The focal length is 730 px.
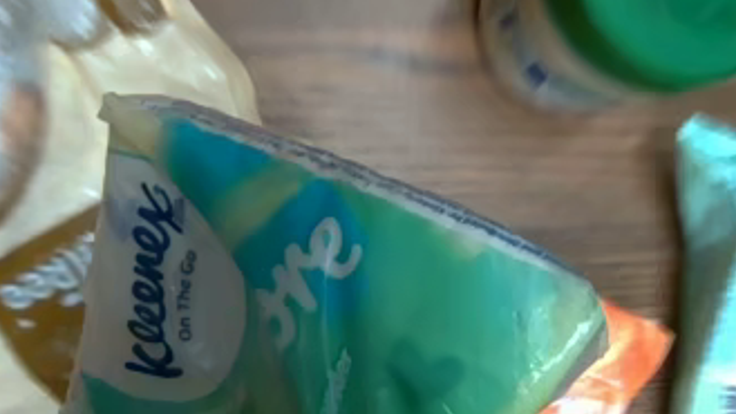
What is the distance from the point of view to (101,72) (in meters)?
0.22

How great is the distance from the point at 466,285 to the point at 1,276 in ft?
0.59

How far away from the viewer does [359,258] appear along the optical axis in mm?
77

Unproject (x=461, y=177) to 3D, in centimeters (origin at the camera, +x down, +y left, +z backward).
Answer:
(-1.0, -3.3, -25.8)

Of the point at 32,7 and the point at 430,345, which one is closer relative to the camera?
the point at 430,345

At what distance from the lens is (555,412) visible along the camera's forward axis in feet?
0.77

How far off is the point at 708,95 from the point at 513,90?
79 mm

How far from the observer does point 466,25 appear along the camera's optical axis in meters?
0.26

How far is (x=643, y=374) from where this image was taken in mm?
242

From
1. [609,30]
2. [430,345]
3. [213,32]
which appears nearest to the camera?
[430,345]

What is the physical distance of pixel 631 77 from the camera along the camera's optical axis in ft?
0.61

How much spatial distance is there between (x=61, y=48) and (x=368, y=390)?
17.8 centimetres

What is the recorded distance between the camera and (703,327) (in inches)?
9.89

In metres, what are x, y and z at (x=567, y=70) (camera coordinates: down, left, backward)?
(-0.039, -0.057, -0.206)

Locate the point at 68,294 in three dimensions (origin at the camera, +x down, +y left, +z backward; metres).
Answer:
(0.026, 0.089, -0.216)

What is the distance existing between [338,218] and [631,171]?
21.5 cm

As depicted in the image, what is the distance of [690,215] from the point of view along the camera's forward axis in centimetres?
25.5

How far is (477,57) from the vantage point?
25.8 centimetres

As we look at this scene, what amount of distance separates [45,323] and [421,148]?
13.4 centimetres

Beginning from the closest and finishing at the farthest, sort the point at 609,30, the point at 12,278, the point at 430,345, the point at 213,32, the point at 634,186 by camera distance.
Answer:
the point at 430,345 < the point at 609,30 < the point at 12,278 < the point at 213,32 < the point at 634,186

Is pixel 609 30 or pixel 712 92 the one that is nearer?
pixel 609 30

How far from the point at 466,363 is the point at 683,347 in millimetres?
220
